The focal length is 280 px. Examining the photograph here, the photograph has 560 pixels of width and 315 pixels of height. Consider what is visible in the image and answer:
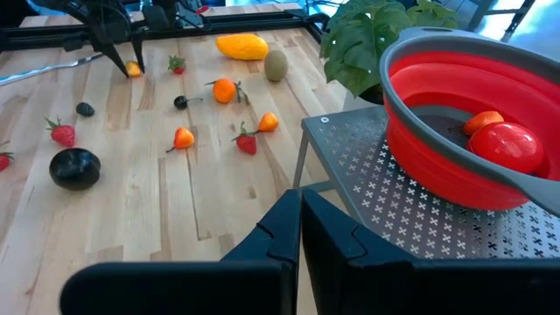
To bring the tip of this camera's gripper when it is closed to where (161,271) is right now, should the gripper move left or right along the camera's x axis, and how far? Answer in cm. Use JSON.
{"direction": "left", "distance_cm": 2.5}

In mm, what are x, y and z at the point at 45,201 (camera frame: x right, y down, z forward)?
(-313, 61, 380)

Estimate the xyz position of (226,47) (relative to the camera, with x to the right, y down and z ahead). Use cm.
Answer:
(-11.6, -24.2, 63.3)

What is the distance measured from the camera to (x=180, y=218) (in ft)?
1.234

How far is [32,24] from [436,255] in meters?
0.979

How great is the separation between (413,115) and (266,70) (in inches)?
17.38

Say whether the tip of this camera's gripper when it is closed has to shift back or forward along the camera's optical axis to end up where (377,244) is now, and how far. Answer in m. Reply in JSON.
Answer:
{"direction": "back", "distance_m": 0.045}

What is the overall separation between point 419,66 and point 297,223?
11.40 inches

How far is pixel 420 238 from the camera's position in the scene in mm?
226

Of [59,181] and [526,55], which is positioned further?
[59,181]

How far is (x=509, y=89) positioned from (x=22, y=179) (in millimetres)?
623

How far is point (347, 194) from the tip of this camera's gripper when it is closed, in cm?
15.3

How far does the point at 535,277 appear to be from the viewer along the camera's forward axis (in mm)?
35

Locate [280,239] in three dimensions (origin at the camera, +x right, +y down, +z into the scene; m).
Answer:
(0.000, 0.020, 0.068)

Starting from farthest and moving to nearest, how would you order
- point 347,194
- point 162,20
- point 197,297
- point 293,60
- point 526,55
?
point 293,60, point 162,20, point 526,55, point 347,194, point 197,297

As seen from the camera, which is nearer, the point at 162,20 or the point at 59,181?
the point at 59,181

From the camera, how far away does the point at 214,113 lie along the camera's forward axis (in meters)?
0.525

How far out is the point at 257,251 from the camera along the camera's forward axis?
62mm

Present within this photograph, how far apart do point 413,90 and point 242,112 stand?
0.310 m

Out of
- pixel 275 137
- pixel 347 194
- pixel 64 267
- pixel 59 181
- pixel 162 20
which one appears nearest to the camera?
pixel 347 194

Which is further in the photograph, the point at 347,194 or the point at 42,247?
the point at 42,247

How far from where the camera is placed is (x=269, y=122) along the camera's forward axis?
0.486 meters

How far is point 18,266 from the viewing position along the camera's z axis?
0.322m

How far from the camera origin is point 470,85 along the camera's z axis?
308 mm

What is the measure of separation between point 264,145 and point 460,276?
1.459ft

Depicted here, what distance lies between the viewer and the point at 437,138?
18.9 cm

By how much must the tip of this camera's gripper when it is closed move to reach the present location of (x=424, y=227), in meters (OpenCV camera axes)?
(0.110, 0.040, 0.124)
